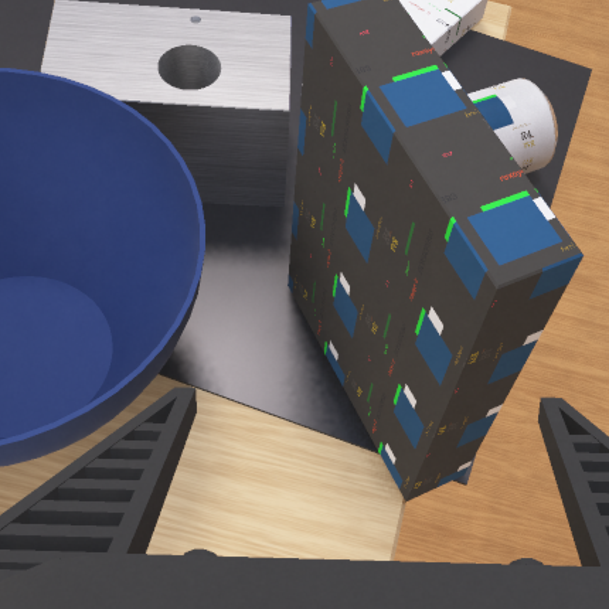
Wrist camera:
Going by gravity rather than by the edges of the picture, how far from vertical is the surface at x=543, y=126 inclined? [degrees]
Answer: 46 degrees
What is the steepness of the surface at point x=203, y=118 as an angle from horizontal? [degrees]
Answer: 90 degrees
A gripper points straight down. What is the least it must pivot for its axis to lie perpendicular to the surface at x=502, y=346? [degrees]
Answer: 90 degrees
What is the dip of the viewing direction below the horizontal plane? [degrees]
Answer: 58 degrees
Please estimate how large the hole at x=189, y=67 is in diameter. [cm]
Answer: 3 centimeters
